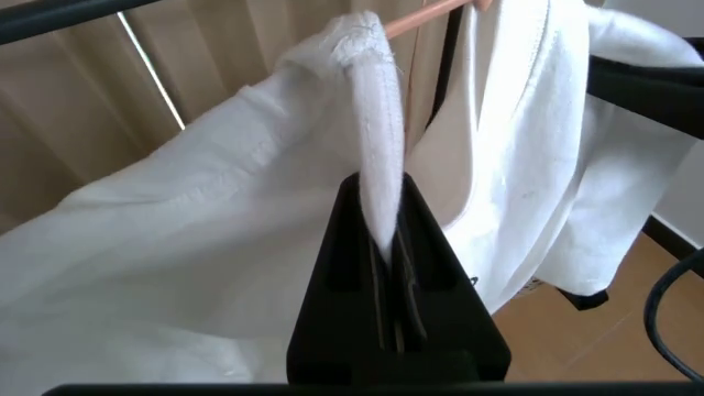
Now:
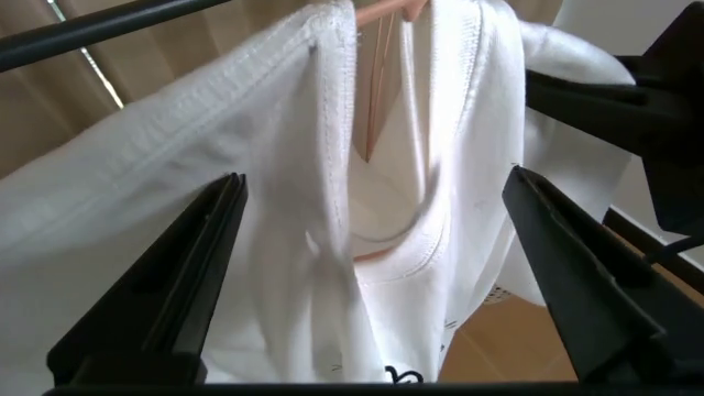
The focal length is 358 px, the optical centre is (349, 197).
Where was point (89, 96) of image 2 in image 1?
[127, 71]
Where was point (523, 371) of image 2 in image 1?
[536, 369]
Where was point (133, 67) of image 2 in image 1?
[170, 44]
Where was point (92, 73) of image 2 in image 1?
[132, 48]
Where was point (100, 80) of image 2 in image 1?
[138, 56]
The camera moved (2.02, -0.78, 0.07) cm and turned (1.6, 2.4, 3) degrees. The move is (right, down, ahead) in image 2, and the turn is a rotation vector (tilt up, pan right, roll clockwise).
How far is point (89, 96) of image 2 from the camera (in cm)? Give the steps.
In image 1: (127, 71)
Lens distortion: small
With the camera's turn undone = (127, 71) rotated by (-1.6, -2.4, -3) degrees = (102, 91)
Parallax in x = 102 - 89 = 13 px
Pixels from centre = 102 - 349 = -247 px
Depth = (focal length * move right - pixels from centre * move ahead) / parallax = (358 * 2.02 - (-247) * 0.07) / 13 = (723.16 - (-17.29)) / 13 = 740.45 / 13 = 57.0 cm
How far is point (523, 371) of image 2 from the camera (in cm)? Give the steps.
In image 1: (536, 369)
Lens distortion: small
With the camera's turn undone = (536, 369) rotated by (-1.6, -2.4, -3) degrees = (529, 368)
Parallax in x = 529 - 523 = 6 px, too small to triangulate
Depth by eye ≈ 113.1 cm
